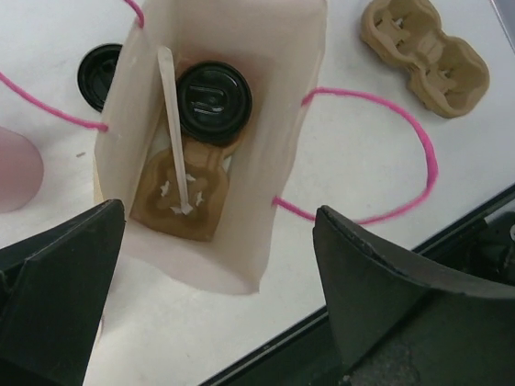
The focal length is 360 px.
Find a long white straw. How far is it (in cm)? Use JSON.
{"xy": [164, 54], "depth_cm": 32.1}
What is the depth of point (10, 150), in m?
0.368
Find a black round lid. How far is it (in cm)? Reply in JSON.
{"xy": [95, 73], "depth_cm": 45.9}
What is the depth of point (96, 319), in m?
0.122
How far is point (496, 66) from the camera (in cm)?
60.5
